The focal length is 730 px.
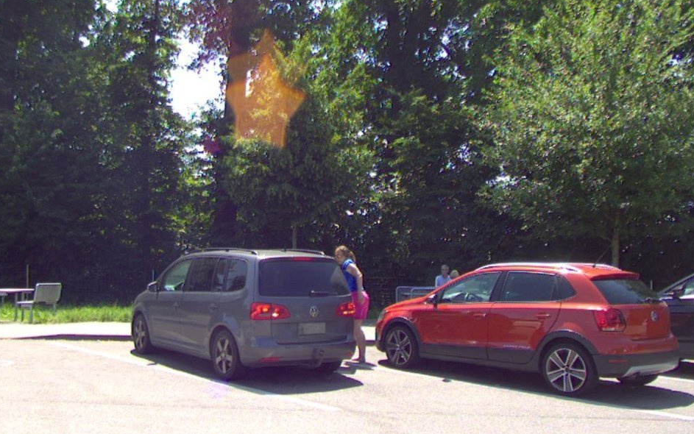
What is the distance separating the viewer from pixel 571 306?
8.86 m

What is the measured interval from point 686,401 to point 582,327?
48.4 inches

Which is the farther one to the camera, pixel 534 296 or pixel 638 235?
pixel 638 235

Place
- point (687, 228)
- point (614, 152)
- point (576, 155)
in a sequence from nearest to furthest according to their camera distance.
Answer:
1. point (614, 152)
2. point (576, 155)
3. point (687, 228)

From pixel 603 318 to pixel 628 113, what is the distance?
1005 centimetres

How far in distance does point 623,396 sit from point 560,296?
1.22 meters

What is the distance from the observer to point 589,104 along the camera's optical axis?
1822 centimetres

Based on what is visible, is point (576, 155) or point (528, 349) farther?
point (576, 155)

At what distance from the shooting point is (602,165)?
19473 millimetres

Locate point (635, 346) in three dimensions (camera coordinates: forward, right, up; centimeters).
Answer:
(854, 324, -138)

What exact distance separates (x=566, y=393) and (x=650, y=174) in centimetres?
1039

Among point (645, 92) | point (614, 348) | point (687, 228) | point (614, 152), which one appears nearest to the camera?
point (614, 348)

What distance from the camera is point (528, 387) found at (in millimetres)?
9066

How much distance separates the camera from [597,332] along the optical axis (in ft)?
28.2

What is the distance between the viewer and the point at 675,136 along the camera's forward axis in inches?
676

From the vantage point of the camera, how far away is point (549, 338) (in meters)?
8.97

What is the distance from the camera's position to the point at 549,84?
18.9 metres

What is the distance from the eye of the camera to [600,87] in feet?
65.4

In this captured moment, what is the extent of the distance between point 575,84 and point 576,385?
39.6 ft

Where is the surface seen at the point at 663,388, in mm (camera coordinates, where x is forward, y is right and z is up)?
(9367, 3871, -1984)

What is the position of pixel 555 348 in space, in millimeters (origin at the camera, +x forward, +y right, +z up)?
(8903, 2518, -1478)

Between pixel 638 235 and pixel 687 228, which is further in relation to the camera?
pixel 638 235

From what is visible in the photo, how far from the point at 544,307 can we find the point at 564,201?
10537mm
